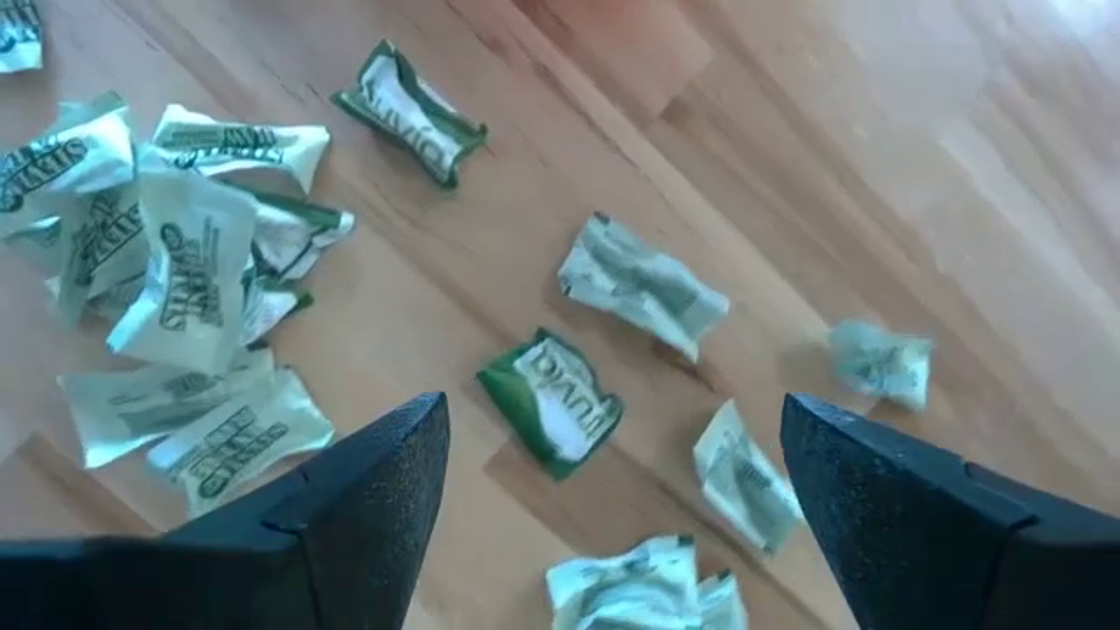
<question>Taking max over x of the image's centre point and the small white sachet at pixel column 748, row 490, which would be picked, the object or the centre?
A) the centre
B) the object</question>
<answer>B</answer>
<question>To nest the small white sachet at pixel column 748, row 490 onto the green sachet at pixel column 538, row 382, which horizontal direction must the small white sachet at pixel column 748, row 490 move as the camera sees it: left or right?
A) right
B) left</question>
<answer>B</answer>
